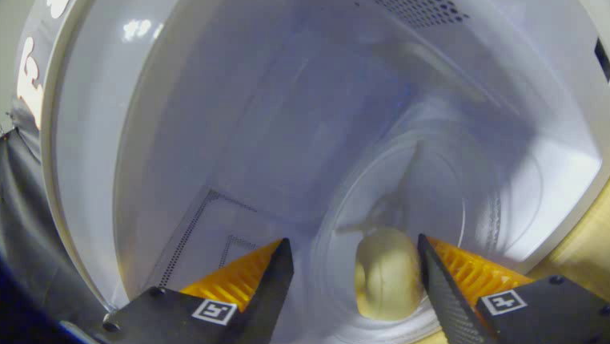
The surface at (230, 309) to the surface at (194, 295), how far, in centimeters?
~1.9 cm.

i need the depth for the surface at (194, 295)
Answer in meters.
~0.083 m.

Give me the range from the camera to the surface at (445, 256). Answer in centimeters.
~10.8 cm.

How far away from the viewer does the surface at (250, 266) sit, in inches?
~4.4 in.

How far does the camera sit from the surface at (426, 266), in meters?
~0.114 m.

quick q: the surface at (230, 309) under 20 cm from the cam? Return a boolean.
True

